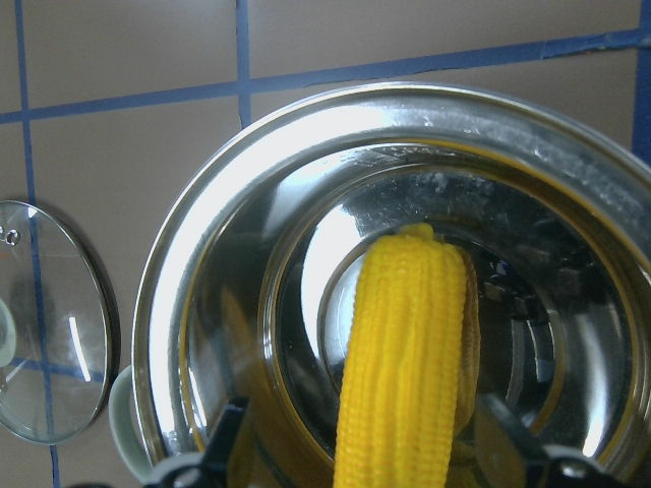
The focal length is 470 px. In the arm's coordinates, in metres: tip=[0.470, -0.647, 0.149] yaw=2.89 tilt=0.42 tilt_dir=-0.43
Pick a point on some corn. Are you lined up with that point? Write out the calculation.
Corn: pixel (410, 380)
Spot straight below the gripper: (388, 388)
Error right in the image ≈ 0.008 m
Error up in the image ≈ 0.003 m
Image right, in the arm's axes = (cos(yaw), sin(yaw)) = (cos(2.89), sin(2.89)) = (-0.969, 0.249)
Image up, in the arm's axes = (-sin(yaw), cos(yaw)) = (-0.249, -0.969)
Move = error right × image right + error up × image up = 0.008 × (-0.969, 0.249) + 0.003 × (-0.249, -0.969) = (-0.008, -0.001) m
Goal = tip + move = (0.470, -0.647) + (-0.008, -0.001) = (0.462, -0.648) m
Distance to move = √((-0.008)² + (-0.001)²) = 0.008 m
Lined up (within 0.02 m)? 0.008 < 0.02, so yes
